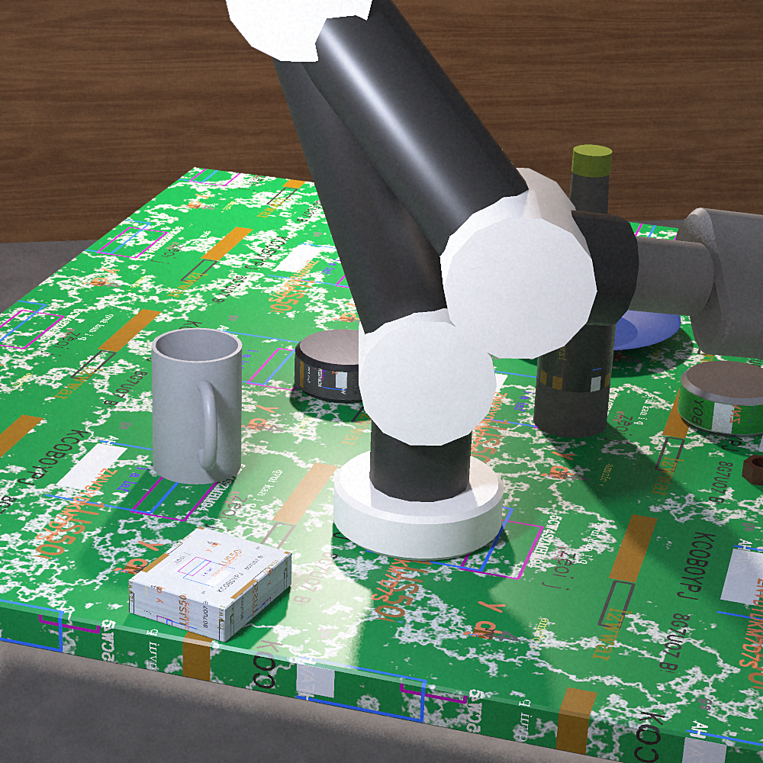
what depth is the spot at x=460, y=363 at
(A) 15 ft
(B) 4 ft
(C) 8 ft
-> B
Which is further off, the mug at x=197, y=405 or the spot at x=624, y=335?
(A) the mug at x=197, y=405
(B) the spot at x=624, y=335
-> B
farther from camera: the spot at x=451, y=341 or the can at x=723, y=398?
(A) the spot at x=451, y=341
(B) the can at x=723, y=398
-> B
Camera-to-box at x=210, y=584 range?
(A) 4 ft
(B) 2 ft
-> A
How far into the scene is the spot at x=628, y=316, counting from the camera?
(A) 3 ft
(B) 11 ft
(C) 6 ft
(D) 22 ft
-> C
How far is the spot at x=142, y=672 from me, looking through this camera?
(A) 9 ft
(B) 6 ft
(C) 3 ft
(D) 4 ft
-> A
